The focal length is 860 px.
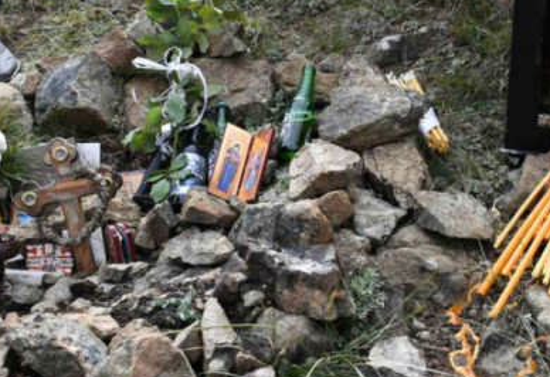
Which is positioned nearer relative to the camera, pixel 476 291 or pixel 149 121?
pixel 476 291

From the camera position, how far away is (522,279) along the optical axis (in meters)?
2.78

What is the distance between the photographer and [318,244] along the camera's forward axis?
8.89 feet

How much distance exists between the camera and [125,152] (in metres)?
3.66

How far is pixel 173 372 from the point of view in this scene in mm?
2271

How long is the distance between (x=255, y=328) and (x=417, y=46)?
188 cm

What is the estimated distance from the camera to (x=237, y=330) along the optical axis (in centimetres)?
249

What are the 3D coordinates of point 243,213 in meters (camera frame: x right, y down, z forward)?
(-0.10, 0.08, 2.88)

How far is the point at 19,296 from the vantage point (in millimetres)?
2821

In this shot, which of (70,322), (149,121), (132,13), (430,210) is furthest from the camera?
(132,13)

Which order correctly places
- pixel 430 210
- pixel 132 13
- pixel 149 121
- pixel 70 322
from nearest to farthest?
pixel 70 322 → pixel 430 210 → pixel 149 121 → pixel 132 13

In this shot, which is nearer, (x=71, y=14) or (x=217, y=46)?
(x=217, y=46)

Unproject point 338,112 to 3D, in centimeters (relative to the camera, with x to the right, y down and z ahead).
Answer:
(24, -29, 326)

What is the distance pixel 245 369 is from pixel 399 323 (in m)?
0.54

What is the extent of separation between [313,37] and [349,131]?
3.56 feet

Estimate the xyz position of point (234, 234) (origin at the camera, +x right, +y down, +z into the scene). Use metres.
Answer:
(-0.13, 0.15, 2.88)

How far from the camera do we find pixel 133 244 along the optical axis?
3.06 meters

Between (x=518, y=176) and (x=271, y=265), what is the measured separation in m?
1.14

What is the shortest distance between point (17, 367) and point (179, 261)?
610mm

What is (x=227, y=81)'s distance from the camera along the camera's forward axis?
12.2 ft

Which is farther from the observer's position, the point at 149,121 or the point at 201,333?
the point at 149,121

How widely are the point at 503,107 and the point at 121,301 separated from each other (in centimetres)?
179

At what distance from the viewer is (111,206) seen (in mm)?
3218
